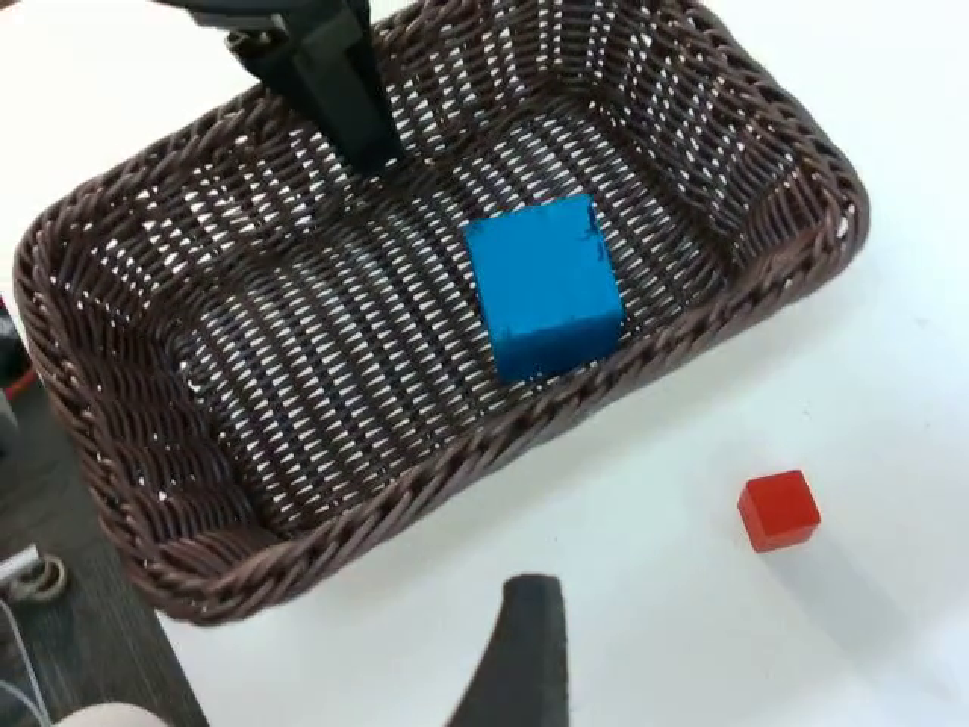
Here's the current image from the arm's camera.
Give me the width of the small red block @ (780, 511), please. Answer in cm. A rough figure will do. 4 cm
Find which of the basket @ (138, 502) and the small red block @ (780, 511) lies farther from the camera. The small red block
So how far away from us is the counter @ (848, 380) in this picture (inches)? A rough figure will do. 20 in
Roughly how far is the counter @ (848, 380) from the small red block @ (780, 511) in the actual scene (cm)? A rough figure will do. 11 cm
